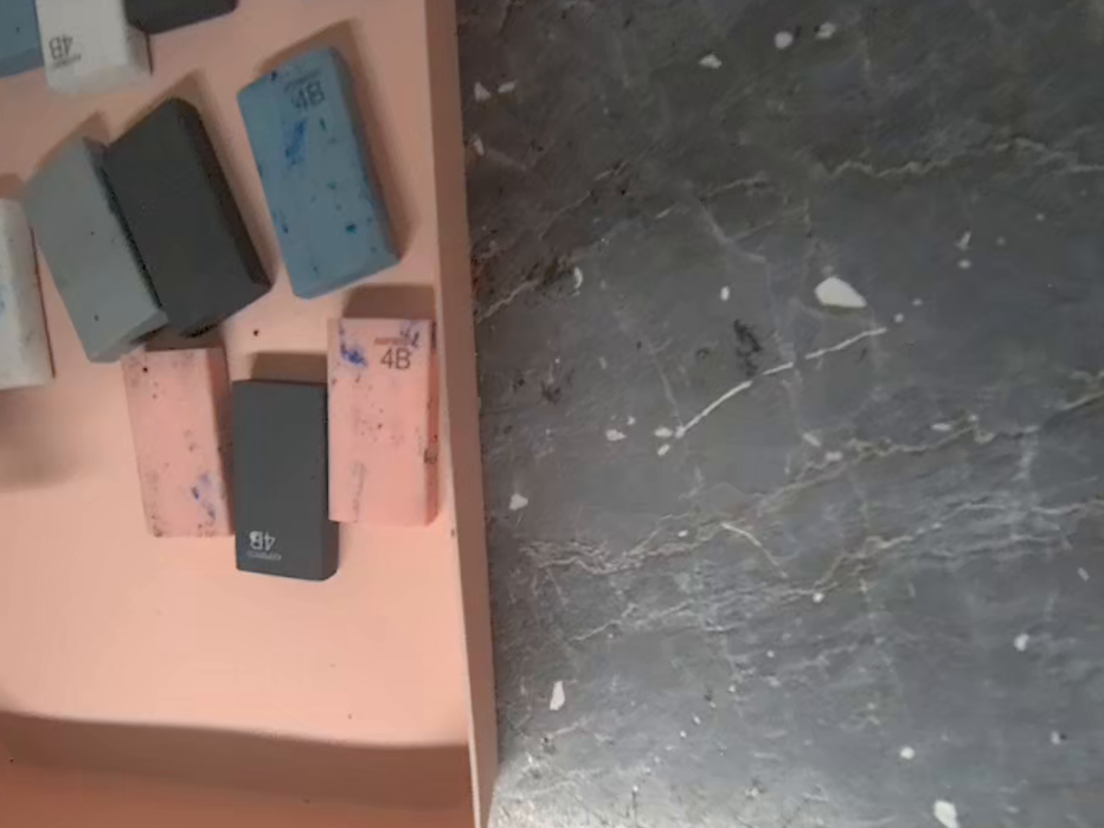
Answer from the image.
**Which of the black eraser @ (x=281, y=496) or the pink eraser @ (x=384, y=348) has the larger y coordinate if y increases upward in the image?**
the pink eraser

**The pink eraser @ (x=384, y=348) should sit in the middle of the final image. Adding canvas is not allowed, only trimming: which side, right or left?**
right

